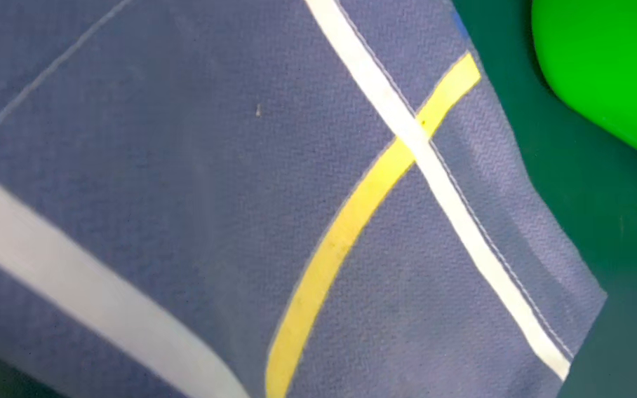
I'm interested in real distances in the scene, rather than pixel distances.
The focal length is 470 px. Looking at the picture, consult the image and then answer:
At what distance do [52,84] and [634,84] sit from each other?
0.169 metres

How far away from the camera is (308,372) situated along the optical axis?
0.124 meters

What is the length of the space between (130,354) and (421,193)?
0.301ft

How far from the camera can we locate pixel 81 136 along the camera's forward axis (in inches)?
3.58

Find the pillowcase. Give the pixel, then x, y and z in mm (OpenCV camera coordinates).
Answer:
[142,130], at (-37, -13, 98)

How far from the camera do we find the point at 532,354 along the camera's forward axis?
0.177m

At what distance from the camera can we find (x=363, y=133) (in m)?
0.133

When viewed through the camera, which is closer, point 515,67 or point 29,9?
point 29,9

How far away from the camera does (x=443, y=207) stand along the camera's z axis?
0.494 ft

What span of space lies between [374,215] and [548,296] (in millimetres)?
89

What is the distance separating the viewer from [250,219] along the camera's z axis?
0.115 m

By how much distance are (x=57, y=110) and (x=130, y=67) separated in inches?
0.67

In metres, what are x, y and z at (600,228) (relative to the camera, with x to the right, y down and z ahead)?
(0.127, 0.013, 0.220)

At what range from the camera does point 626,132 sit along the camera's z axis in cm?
19.4

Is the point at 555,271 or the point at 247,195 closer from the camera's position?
the point at 247,195

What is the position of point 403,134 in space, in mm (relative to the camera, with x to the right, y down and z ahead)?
(25, -18, 141)

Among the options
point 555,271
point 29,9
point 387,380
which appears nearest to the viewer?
point 29,9

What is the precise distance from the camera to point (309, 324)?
0.125 m
